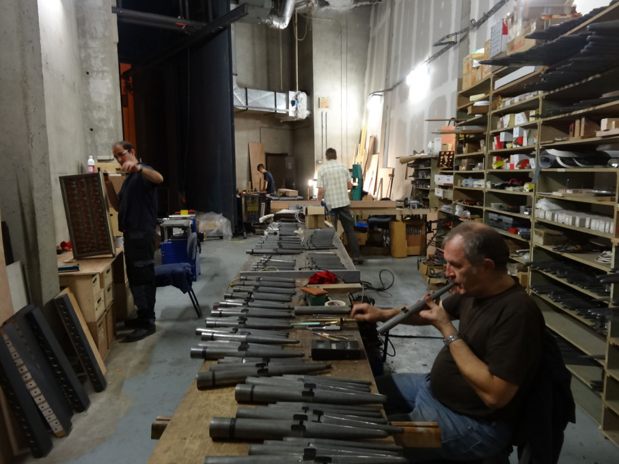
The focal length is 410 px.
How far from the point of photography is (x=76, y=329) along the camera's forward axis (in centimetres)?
272

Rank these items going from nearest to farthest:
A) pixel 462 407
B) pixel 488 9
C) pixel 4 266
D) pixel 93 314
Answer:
pixel 462 407 < pixel 4 266 < pixel 93 314 < pixel 488 9

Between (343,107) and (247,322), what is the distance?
1064 centimetres

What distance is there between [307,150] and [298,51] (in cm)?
288

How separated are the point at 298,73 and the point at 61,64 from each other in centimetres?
843

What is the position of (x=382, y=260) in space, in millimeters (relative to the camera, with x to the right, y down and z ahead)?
(1137, 446, 6383)

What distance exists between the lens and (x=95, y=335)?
2.99m

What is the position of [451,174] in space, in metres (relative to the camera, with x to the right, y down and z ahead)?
(2.10, -0.85, 6.08)

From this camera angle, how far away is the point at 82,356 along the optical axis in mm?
2754

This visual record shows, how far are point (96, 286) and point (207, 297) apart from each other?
1.72 m

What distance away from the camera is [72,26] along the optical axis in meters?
4.72

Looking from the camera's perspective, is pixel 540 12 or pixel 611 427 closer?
pixel 611 427

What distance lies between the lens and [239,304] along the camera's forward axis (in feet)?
6.61

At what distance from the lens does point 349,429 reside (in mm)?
1098

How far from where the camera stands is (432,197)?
6633 mm

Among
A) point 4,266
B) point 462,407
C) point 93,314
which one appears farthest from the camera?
point 93,314

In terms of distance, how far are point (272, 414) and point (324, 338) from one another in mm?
562

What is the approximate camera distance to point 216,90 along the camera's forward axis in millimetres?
8305

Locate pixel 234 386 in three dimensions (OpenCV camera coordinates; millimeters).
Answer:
(-248, 510, 1359)

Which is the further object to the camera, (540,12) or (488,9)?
(488,9)

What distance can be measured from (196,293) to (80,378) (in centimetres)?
200

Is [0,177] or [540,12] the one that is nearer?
[0,177]

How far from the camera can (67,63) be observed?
445 cm
